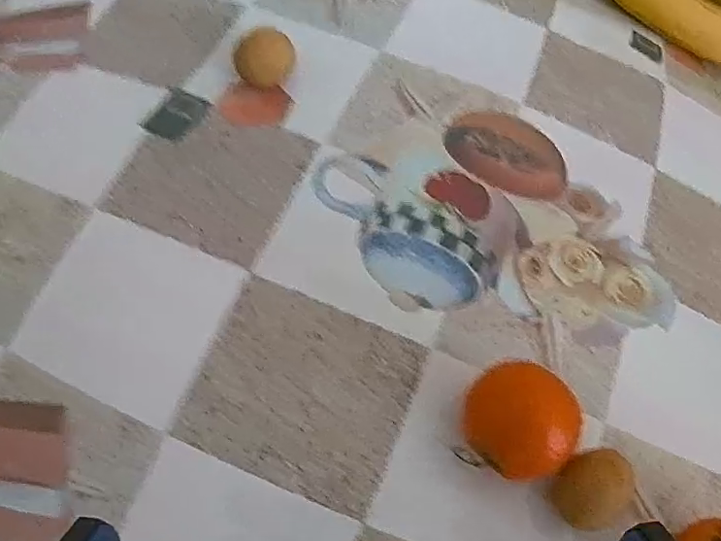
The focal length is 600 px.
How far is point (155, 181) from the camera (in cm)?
20.4
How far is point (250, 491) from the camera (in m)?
0.171
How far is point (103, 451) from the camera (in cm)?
17.0
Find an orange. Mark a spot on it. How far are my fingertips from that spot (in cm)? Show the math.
Where the fingertips would meet: at (361, 503), depth ≈ 13.1 cm
Orange: at (523, 411), depth ≈ 15.8 cm
Ahead = object depth - fingertip depth = 15.8 - 13.1 = 2.7 cm
Right of the fingertips ≈ 4.4 cm
Down from the fingertips ≈ -1.8 cm
Total distance = √(ahead² + right² + down²) = √(2.7² + 4.4² + (-1.8)²) = 5.5 cm
